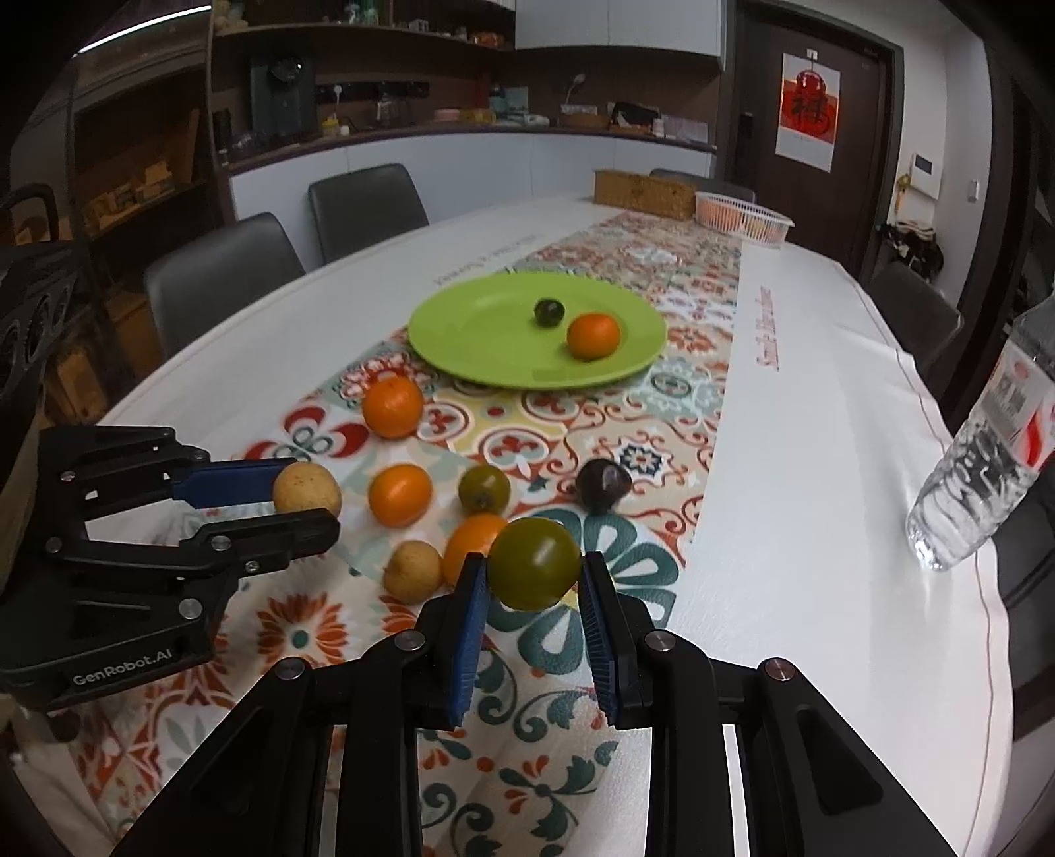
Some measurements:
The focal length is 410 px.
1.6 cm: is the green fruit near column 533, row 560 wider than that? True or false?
true
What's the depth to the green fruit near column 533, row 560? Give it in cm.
10.8 cm
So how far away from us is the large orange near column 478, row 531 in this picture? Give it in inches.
6.6 in
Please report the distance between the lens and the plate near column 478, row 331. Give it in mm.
342 mm
